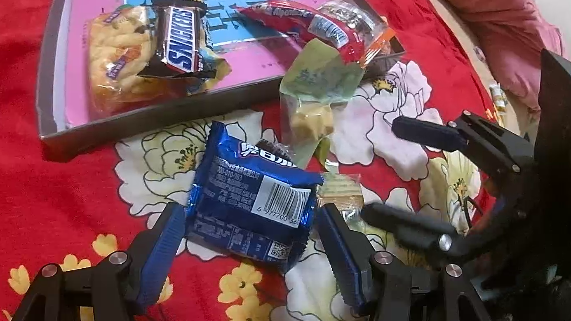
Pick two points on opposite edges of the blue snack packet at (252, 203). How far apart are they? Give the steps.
Real span ≈ 5.9 cm
Edge pixels: (235, 253), (270, 153)
Span in pixels = √((270 - 235)² + (253 - 153)²) = 106 px
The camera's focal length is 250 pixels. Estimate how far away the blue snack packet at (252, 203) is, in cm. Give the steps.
Distance from the camera = focal length × real span / span in pixels = 250 × 5.9 / 106 = 13.9 cm
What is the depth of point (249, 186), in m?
0.126
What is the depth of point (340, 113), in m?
0.195
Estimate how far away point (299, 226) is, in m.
0.126
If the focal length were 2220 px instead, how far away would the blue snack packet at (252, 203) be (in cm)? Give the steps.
Distance from the camera = focal length × real span / span in pixels = 2220 × 5.9 / 106 = 123.6 cm
